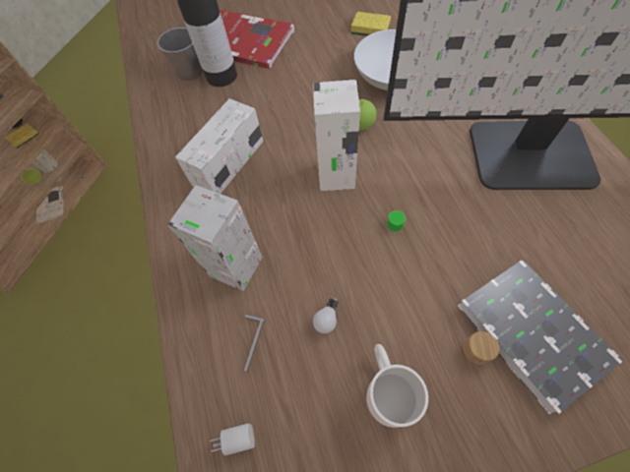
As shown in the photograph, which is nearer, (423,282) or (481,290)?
(481,290)

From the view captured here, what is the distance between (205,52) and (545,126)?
70.0cm

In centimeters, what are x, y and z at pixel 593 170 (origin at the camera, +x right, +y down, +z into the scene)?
(52.7, -12.4, 70.6)

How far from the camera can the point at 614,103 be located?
2.024ft

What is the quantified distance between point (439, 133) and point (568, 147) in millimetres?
247

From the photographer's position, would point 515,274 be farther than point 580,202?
No

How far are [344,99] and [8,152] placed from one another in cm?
179.9

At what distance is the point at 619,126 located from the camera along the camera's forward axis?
1964 mm

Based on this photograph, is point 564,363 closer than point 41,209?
Yes

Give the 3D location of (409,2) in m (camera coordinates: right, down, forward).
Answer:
(0.122, -0.304, 0.485)

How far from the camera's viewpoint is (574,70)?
56.4 centimetres

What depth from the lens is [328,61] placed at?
908 millimetres

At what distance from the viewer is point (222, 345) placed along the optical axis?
0.601 m

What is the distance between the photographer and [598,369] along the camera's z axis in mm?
529

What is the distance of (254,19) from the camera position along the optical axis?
38.52 inches

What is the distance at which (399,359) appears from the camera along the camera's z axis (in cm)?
57.6

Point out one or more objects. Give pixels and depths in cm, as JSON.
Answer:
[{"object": "box", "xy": [218, 236], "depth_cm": 49.0}, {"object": "mug", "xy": [396, 393], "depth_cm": 54.9}, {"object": "monitor", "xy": [515, 80], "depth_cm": 58.3}, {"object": "sponge", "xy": [369, 24], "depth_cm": 92.6}]

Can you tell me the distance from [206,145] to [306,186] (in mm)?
203
